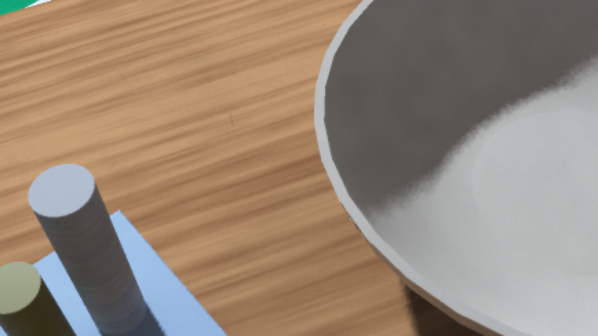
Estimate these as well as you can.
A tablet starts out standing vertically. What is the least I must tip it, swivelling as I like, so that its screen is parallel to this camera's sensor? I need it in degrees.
50

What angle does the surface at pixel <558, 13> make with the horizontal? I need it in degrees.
47

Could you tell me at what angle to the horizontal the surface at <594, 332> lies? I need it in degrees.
32

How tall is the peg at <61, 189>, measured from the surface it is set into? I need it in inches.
2.4

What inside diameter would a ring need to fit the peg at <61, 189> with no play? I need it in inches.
0.6

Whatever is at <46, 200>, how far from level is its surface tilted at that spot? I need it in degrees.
0

